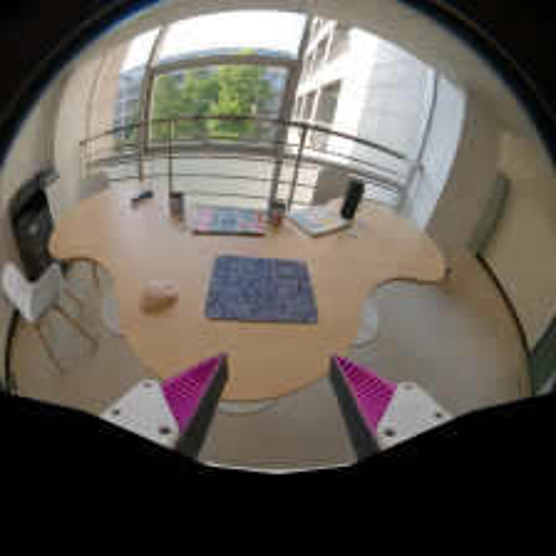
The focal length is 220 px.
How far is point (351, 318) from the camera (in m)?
0.592
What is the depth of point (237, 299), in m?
0.578
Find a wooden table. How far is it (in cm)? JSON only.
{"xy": [150, 348], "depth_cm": 42.4}
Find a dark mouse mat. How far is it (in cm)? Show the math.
Pixel: (261, 289)
Endpoints: (209, 289), (311, 289)
Span in the image = 311 - 209 = 102 px
Real span ≈ 29.7 cm
Distance = focal length × real span / span in the image = 220 × 29.7 / 102 = 64.1 cm
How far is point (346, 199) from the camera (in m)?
1.032
